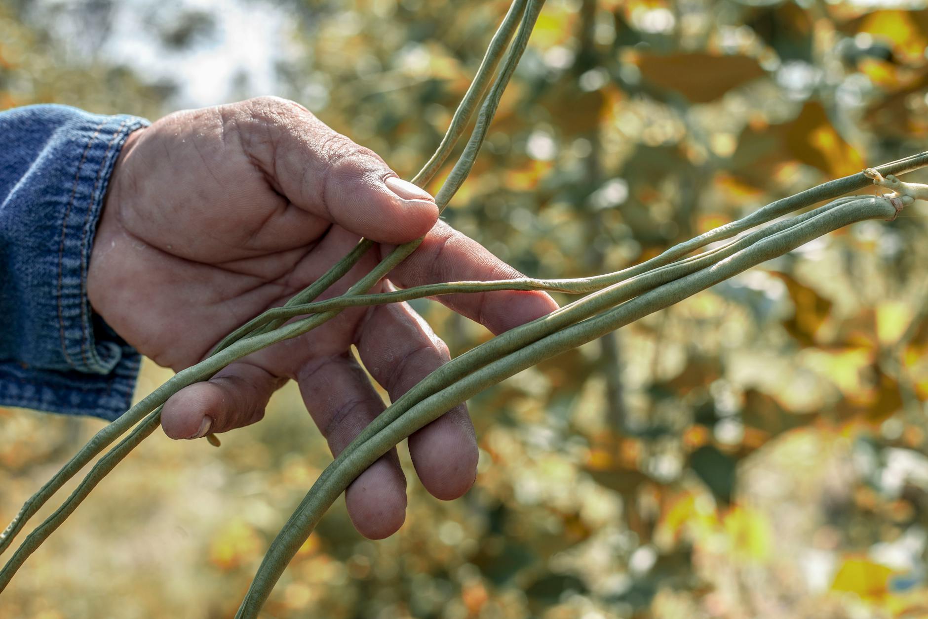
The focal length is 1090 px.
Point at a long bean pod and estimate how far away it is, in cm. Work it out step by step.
Position in the image: (528, 360)
Edge pixels: (236, 615), (871, 197)
Size in the image = √((871 - 236)² + (615 - 197)²) = 760 px
True size ≈ 25.5 cm
Distance from the camera = focal length · true size / size in the image = 1090 · 25.5 / 760 = 36.6 cm
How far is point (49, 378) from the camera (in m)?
0.53
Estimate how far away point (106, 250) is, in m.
0.51
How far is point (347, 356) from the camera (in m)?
0.48
